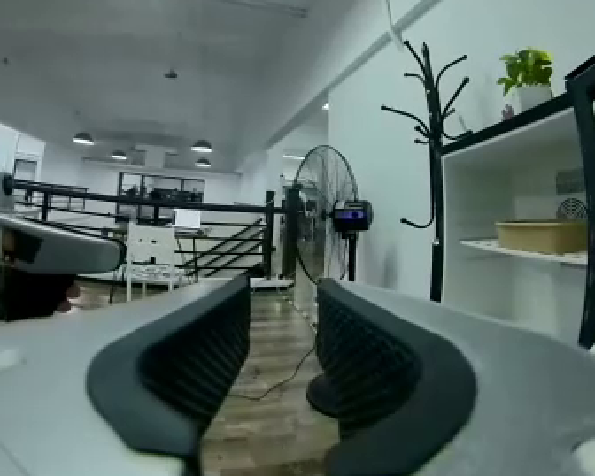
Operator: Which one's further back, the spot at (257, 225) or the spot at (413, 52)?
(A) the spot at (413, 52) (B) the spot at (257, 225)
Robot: B
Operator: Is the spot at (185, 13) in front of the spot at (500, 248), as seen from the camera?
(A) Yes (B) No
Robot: B
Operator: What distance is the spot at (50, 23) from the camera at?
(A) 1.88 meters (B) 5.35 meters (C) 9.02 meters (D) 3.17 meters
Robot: A
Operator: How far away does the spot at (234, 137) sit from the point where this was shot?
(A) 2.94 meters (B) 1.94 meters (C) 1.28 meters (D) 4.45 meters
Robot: D
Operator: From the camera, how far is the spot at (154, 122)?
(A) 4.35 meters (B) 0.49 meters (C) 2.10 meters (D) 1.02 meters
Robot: A
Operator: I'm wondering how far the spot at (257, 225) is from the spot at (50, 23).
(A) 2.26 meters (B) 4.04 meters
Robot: B
